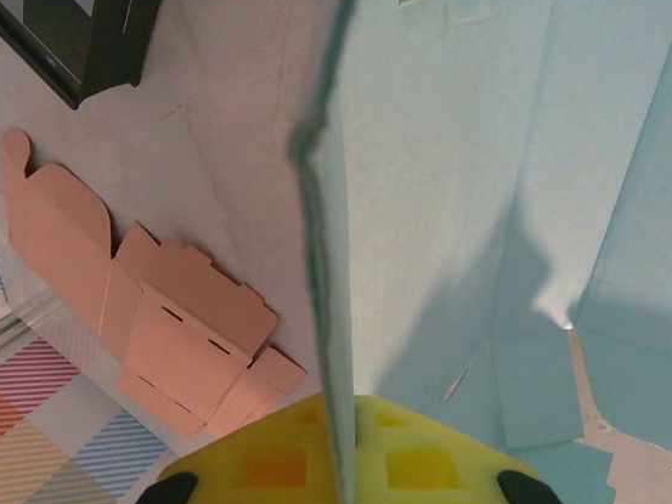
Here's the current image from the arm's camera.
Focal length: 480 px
- range to the point at <111, 405>: 705 mm
- range to the point at <560, 139>: 164 mm
- range to the point at <96, 349>: 574 mm
- range to the point at <131, 159>: 317 mm
- range to the point at <32, 3>: 218 mm
- range to the point at <124, 225>: 370 mm
